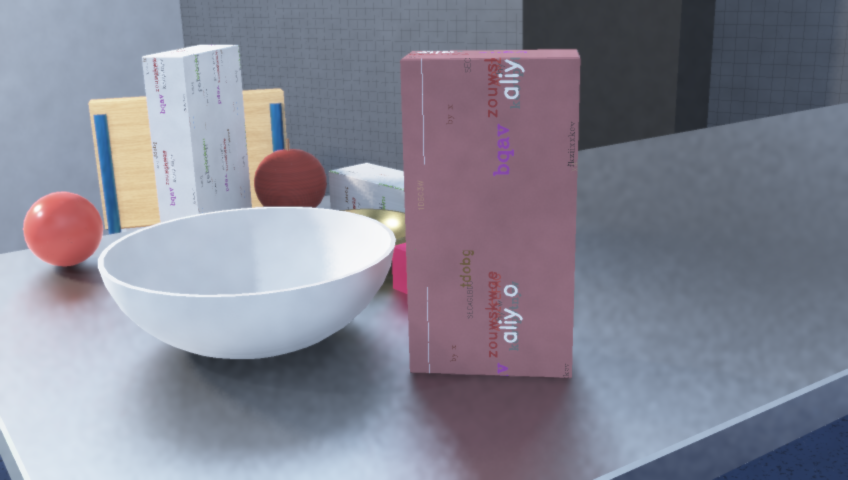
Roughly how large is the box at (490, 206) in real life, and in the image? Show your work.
Actual size ≈ 17.5 cm
Endpoints: (490, 50), (490, 375)
Apparent size = 375 − 50 = 325 px
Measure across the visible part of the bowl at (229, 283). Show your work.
Actual size ≈ 15.5 cm
Endpoints: (104, 283), (383, 283)
Apparent size = 383 − 104 = 279 px
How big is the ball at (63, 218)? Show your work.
Actual size ≈ 5.5 cm
Endpoints: (63, 192), (63, 265)
Apparent size = 265 − 192 = 73 px
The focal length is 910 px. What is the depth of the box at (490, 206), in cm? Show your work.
Distance = focal length × actual size ÷ apparent size = 910 × 17.5 ÷ 325 = 49.0 cm
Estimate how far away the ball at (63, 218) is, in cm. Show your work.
Distance = focal length × actual size ÷ apparent size = 910 × 5.5 ÷ 73 = 68.6 cm
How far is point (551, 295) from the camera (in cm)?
48.7
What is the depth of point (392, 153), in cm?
357.2
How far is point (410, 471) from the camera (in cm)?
41.4
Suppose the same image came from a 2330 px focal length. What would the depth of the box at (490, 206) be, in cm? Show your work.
Distance = focal length × actual size ÷ apparent size = 2330 × 17.5 ÷ 325 = 125.5 cm
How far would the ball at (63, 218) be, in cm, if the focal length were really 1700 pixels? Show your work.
Distance = focal length × actual size ÷ apparent size = 1700 × 5.5 ÷ 73 = 128.1 cm
